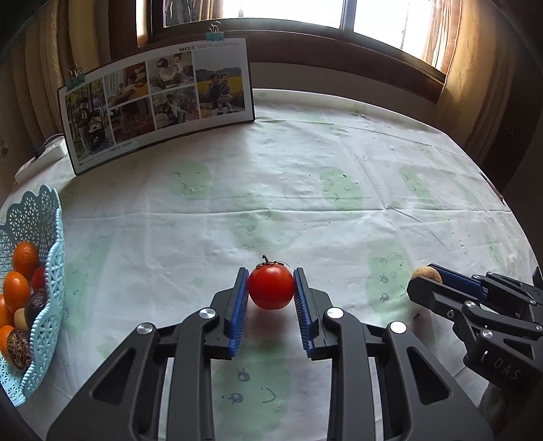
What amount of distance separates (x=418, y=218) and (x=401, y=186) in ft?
0.169

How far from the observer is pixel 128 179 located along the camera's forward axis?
0.643 feet

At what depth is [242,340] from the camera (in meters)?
0.108

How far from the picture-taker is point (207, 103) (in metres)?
0.251

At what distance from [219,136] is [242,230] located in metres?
0.161

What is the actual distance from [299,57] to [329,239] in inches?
25.02

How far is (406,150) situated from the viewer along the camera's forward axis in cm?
28.6

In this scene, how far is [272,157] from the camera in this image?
228mm

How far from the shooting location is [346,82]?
1.836ft

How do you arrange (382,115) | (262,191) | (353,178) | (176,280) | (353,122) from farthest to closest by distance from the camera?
(382,115), (353,122), (353,178), (262,191), (176,280)

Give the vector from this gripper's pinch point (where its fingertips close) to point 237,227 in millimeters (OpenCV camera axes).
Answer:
(-25, -31, 32)

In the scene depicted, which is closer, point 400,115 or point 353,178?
point 353,178

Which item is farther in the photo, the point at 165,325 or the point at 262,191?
the point at 262,191

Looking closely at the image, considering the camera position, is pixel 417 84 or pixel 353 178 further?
pixel 417 84

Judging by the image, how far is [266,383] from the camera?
0.092m

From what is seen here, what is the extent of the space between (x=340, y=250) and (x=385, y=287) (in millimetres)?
47

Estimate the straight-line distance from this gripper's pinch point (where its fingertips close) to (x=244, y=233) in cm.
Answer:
4.3

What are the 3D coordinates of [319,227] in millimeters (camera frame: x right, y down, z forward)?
(41, 4, 168)

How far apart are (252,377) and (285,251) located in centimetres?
9.1

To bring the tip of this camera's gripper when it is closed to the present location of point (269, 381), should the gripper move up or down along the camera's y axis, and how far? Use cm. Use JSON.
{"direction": "down", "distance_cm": 5.5}

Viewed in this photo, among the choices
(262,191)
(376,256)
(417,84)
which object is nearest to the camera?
(376,256)

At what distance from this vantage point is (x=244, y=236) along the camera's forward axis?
0.517 ft

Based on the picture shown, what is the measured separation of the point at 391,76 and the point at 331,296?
818 millimetres

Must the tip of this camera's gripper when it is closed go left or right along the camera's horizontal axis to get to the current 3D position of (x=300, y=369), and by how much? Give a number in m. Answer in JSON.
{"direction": "right", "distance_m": 0.018}

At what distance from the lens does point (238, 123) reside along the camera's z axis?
28.3 cm

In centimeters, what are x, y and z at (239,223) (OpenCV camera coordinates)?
(-2.4, 0.1, 16.5)

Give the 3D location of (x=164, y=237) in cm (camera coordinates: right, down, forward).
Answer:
(-8.4, 1.2, 15.1)
